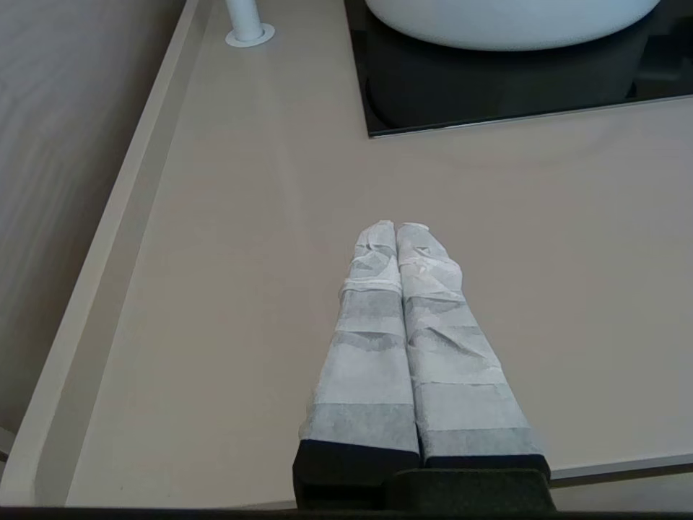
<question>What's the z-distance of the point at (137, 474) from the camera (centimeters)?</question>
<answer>25.0 cm</answer>
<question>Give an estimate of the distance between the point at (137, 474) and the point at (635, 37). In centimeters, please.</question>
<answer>53.4 cm</answer>
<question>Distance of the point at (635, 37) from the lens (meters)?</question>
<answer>0.432 m</answer>
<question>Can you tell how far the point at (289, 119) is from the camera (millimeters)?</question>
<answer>427 mm</answer>
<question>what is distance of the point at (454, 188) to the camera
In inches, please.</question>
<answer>13.7 in</answer>
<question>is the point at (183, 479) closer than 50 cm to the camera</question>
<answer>yep</answer>
